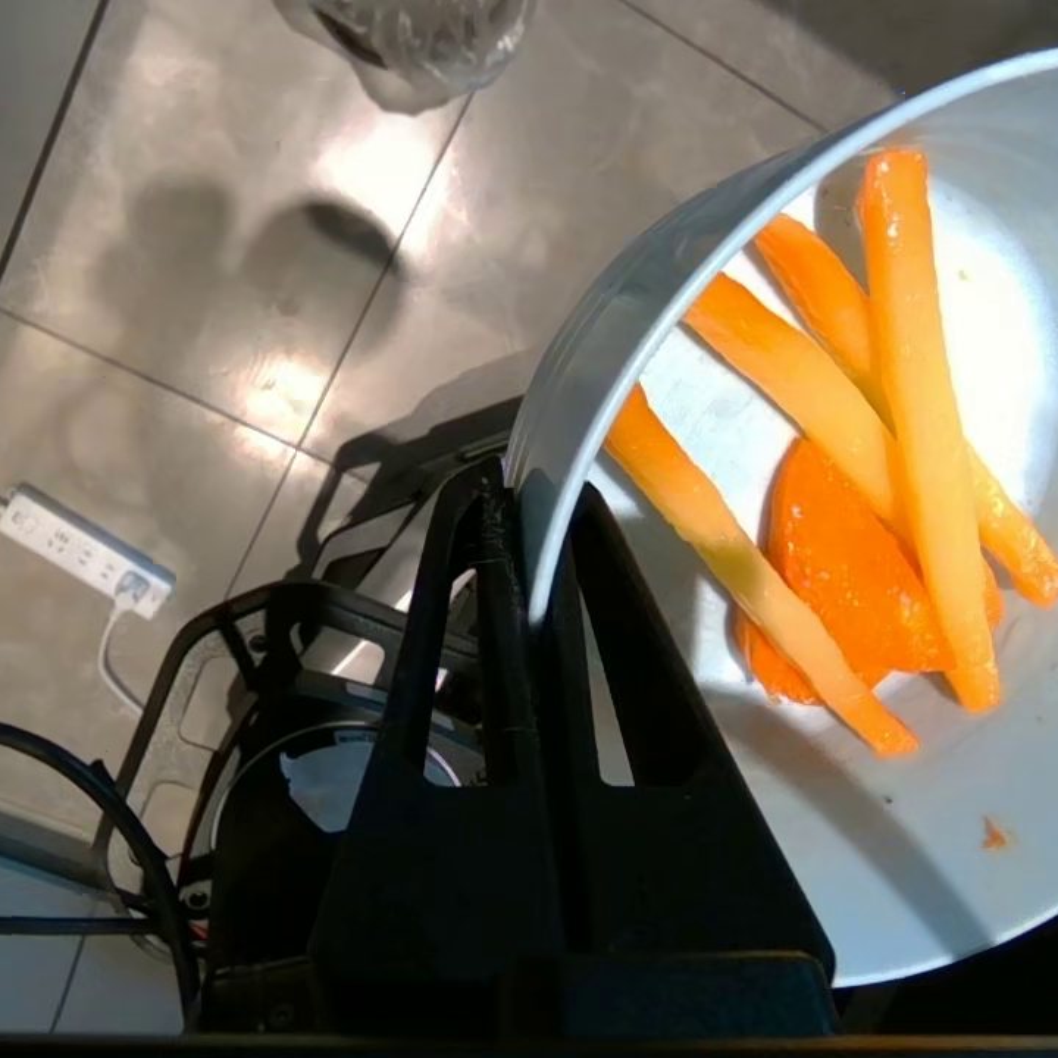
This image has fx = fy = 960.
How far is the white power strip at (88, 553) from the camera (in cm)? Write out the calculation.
Actual span ≈ 20.8 cm
Edge pixels: (7, 503), (163, 600)
Span in pixels = √((163 − 7)² + (600 − 503)²) = 184 px
Depth = focal length × actual span ÷ span in pixels = 960 × 20.8 ÷ 184 = 108.5 cm
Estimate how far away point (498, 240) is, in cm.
108.6
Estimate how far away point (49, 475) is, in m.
1.12
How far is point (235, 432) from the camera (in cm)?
112.9
